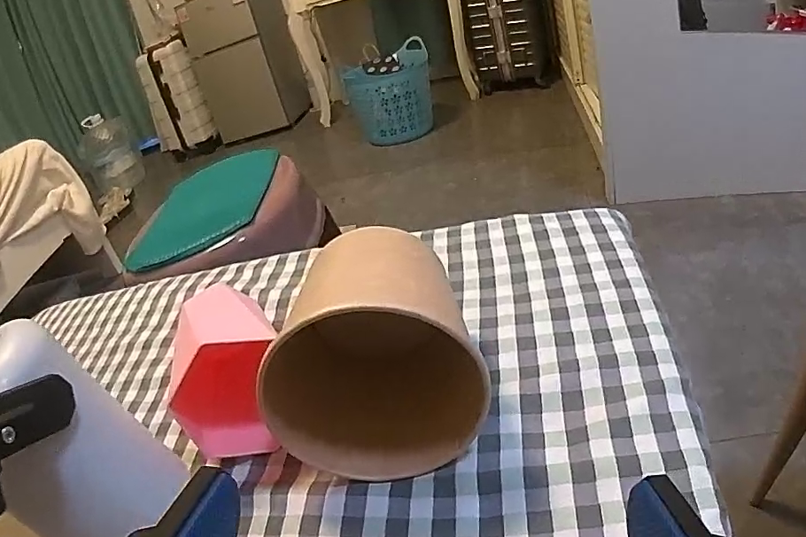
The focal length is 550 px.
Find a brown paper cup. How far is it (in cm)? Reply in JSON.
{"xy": [374, 380], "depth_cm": 26.4}
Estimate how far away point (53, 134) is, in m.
2.916
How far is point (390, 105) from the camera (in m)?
1.886
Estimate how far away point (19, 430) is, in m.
0.127
